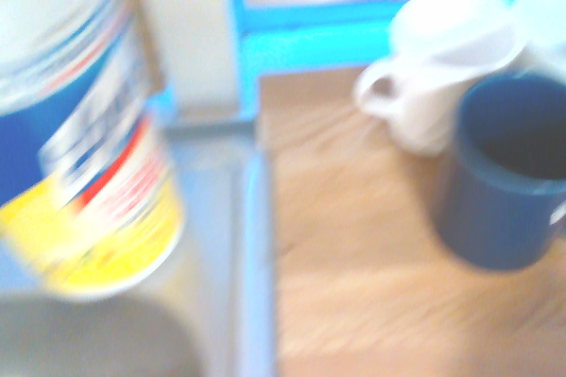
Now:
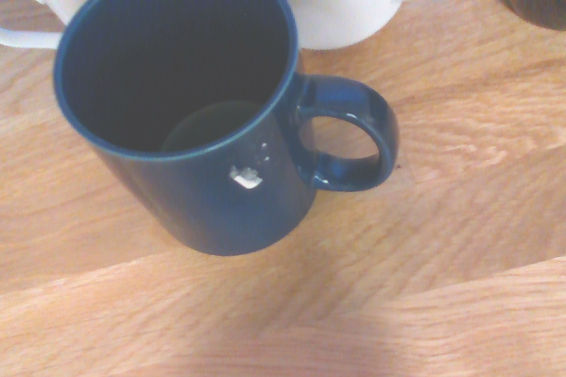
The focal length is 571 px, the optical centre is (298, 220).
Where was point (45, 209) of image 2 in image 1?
[350, 223]
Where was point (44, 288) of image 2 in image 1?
[353, 276]
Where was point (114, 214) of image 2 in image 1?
[401, 234]
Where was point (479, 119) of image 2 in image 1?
out of view
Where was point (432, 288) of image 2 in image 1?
out of view
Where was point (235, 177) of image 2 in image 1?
[554, 212]
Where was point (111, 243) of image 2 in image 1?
[400, 253]
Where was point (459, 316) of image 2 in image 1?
out of view
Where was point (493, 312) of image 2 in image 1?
out of view
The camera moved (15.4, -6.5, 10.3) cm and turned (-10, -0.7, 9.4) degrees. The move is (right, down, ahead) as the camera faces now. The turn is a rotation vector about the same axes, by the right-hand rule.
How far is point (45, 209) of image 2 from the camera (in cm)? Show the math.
In image 1: (350, 223)
Lens distortion: small
Corrected for the turn = (350, 223) rotated by (10, 0.7, -9.4) degrees = (349, 113)
Shift in x = 349 - 45 = 304 px
Pixels from centre = 349 - 298 = 51 px
Depth = (focal length * move right - pixels from centre * move ahead) / shift = (571 * 15.4 - 51 * 10.3) / 304 = (8793.4 - 525.3) / 304 = 8268.1 / 304 = 27.2 cm
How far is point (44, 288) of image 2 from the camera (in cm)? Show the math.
In image 1: (353, 276)
Lens distortion: small
Corrected for the turn = (353, 276) rotated by (10, 0.7, -9.4) degrees = (360, 166)
Shift in x = 360 - 44 = 316 px
Pixels from centre = 360 - 298 = 62 px
Depth = (focal length * move right - pixels from centre * move ahead) / shift = (571 * 15.4 - 62 * 10.3) / 316 = (8793.4 - 638.6) / 316 = 8154.8 / 316 = 25.8 cm
